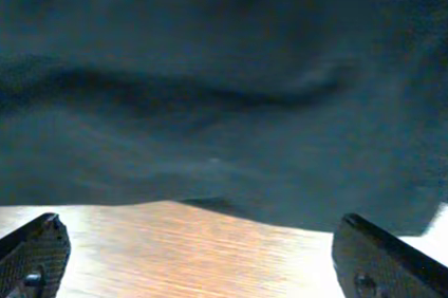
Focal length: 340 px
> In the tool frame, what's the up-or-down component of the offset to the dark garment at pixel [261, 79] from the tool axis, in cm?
Up 2.3 centimeters
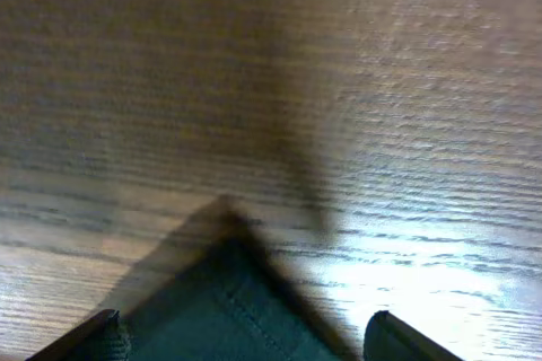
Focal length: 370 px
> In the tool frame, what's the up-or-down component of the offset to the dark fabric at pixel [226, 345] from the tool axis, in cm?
Down 2.6 centimeters
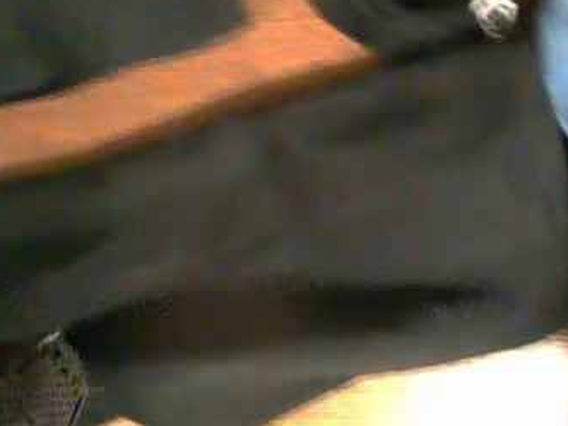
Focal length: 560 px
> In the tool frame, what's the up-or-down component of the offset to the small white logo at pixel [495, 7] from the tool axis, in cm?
Up 3.3 centimeters
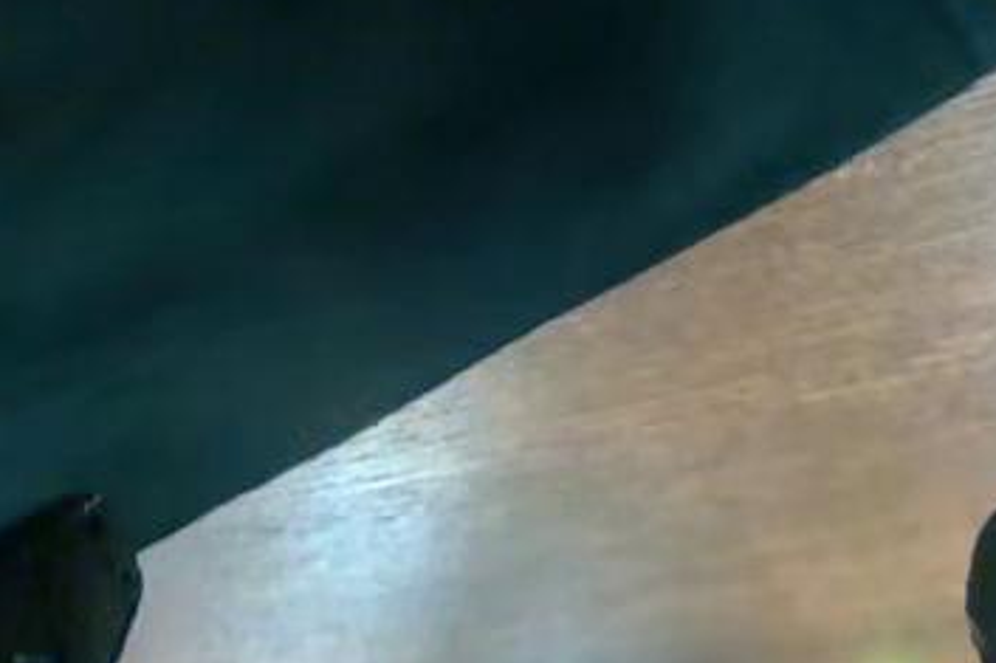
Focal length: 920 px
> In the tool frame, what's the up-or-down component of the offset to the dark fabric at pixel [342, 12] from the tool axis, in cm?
Up 3.3 centimeters
